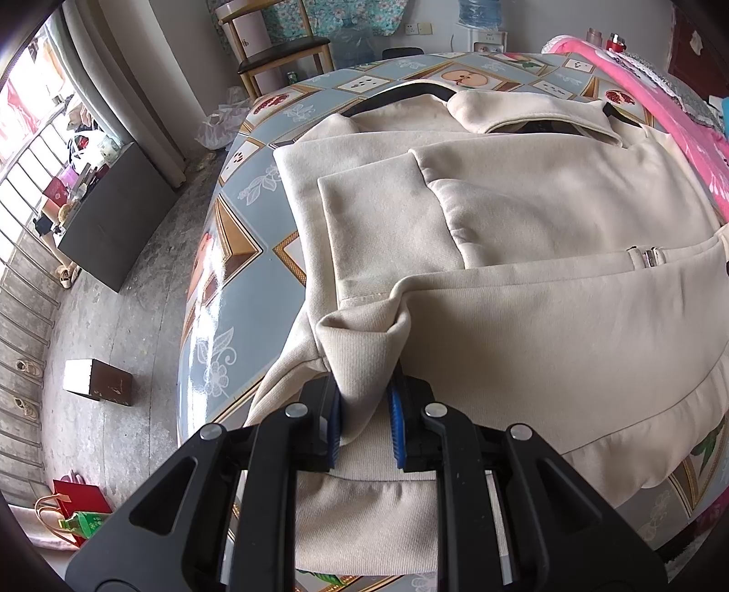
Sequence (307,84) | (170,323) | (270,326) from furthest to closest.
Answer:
(170,323) → (307,84) → (270,326)

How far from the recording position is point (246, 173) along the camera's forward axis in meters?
0.250

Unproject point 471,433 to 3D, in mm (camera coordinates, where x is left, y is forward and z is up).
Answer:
(-30, 68, -40)

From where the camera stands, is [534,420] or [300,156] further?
[300,156]

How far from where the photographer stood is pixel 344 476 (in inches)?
3.98

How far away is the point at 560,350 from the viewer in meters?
0.112

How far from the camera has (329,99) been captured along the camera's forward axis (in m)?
0.308

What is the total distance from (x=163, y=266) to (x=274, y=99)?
0.889 meters

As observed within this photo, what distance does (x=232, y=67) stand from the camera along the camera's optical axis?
3.669 ft

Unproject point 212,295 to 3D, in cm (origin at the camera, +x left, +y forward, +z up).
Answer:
(11.4, 18.6, -0.4)

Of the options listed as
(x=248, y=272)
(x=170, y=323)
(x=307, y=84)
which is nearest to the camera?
(x=248, y=272)

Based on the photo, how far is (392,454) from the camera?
0.338ft

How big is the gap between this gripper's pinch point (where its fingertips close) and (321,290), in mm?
45

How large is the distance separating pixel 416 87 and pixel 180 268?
3.283ft

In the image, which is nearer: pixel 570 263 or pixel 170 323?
pixel 570 263

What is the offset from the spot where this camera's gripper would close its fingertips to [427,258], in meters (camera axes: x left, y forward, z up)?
(-0.032, 0.010, 0.051)

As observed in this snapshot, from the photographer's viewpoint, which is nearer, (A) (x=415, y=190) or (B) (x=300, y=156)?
(A) (x=415, y=190)

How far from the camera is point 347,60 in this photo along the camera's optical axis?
4.016ft

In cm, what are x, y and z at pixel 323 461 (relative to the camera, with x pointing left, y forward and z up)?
(1.2, 6.7, -4.8)

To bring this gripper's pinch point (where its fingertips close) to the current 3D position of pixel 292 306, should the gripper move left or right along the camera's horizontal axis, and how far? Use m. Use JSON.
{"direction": "left", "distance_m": 0.044}

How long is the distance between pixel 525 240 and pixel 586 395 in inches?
3.68

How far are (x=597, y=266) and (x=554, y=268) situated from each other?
34 millimetres

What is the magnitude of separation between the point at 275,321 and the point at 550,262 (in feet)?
0.527

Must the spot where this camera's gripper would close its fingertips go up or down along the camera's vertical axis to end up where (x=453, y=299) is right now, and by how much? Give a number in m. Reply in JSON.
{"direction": "up", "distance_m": 0.030}

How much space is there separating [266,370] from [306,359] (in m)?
0.039

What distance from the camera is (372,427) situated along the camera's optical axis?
0.361 ft

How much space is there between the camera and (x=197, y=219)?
987 mm
